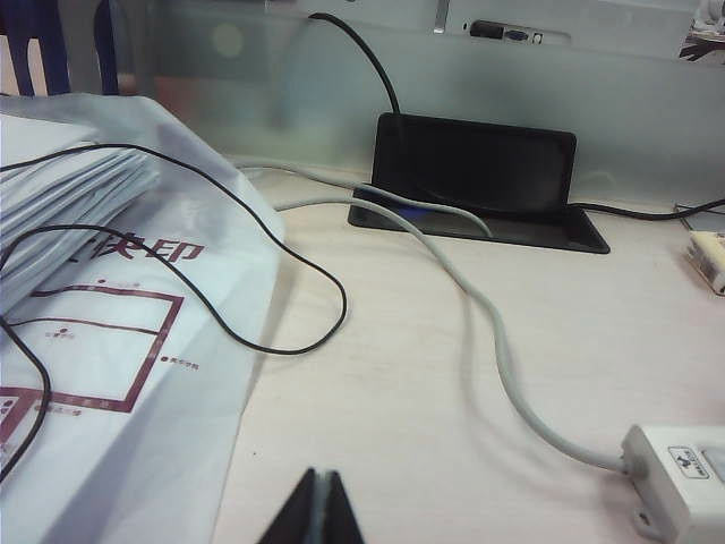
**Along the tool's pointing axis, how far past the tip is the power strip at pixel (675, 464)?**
about 108 mm

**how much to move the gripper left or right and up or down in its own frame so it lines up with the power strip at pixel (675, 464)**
right 153 mm / down 120 mm

